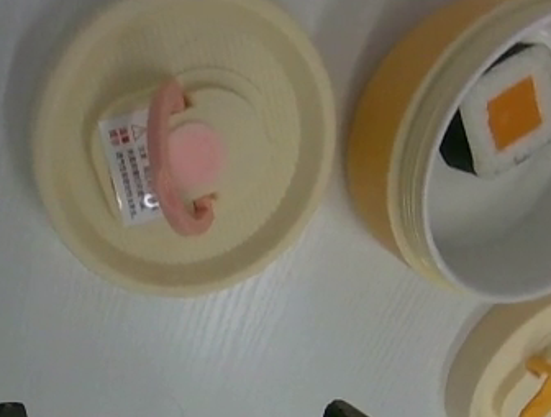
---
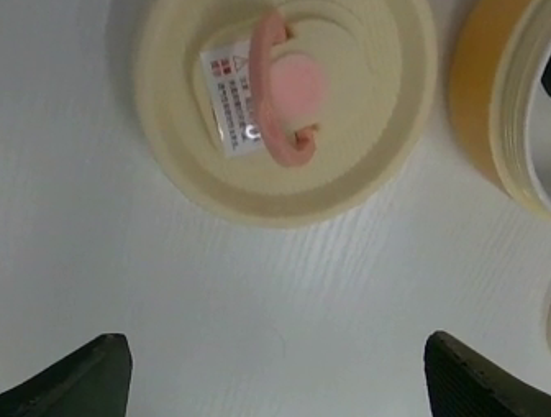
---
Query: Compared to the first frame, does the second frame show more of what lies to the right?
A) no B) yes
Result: A
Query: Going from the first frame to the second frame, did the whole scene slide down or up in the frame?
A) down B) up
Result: B
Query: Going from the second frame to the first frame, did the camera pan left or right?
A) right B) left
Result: A
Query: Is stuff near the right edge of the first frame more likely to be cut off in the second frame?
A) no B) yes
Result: B
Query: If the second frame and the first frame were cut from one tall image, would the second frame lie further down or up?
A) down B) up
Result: A
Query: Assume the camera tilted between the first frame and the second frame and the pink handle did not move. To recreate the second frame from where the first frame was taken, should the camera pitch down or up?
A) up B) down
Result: B
